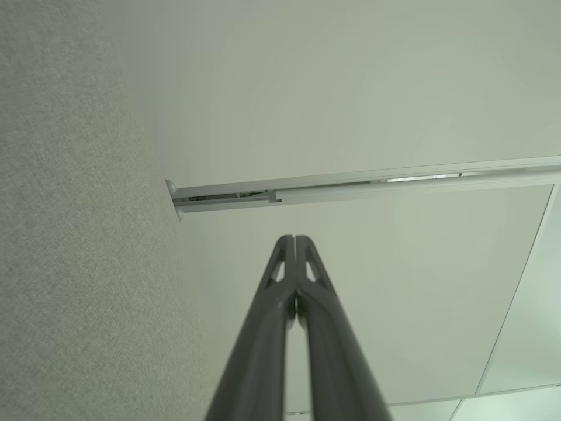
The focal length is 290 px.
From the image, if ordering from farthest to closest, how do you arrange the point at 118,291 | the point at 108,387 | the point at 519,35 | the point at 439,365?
the point at 439,365
the point at 519,35
the point at 118,291
the point at 108,387

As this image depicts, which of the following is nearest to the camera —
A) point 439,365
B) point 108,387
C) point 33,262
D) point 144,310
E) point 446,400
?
point 33,262

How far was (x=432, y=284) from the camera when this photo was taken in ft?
2.977

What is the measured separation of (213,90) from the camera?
0.639 meters

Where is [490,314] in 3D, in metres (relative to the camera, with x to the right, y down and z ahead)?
(0.785, 0.390, 0.982)

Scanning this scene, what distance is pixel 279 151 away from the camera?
2.317 feet

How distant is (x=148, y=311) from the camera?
0.941 feet

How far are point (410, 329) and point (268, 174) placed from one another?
78.9cm

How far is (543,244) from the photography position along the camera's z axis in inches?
32.79

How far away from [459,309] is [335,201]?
65.8 cm

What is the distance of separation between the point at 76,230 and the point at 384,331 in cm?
105.0

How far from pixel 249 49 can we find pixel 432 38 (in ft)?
1.258

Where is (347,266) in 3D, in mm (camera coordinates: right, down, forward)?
(211, 174, 868)

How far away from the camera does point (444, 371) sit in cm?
113.8

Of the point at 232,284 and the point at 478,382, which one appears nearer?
the point at 232,284

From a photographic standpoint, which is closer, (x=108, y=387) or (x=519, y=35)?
(x=108, y=387)

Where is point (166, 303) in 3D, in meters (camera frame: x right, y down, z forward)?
(-0.129, 0.107, 0.331)

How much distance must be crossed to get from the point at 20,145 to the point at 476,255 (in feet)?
3.445

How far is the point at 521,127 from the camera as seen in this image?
0.671 meters

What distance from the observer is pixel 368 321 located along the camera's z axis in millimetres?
979

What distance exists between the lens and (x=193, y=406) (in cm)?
36.0

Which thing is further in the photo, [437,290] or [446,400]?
[446,400]

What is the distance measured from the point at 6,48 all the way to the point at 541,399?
2213 mm
